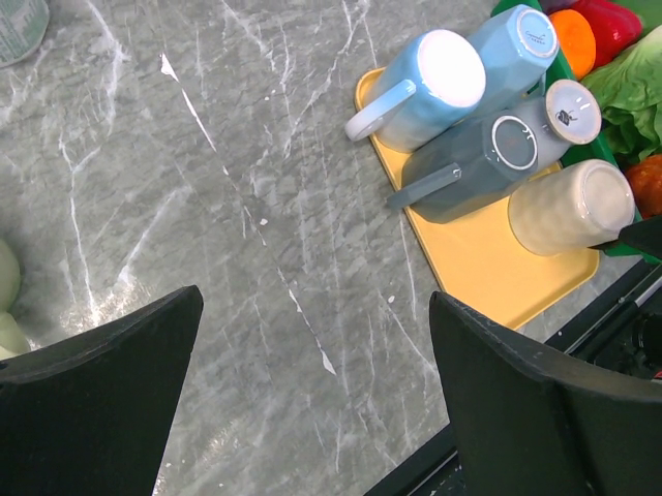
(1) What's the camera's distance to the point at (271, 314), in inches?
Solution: Estimated at 13.9 in.
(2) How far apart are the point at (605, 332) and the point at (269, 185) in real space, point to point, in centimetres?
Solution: 42.9 cm or so.
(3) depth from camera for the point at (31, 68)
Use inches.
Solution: It's about 12.7 in away.
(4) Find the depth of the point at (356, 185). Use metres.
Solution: Its depth is about 0.402 m.
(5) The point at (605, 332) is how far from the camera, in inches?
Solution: It's about 18.8 in away.
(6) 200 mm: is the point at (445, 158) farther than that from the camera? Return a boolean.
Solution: true
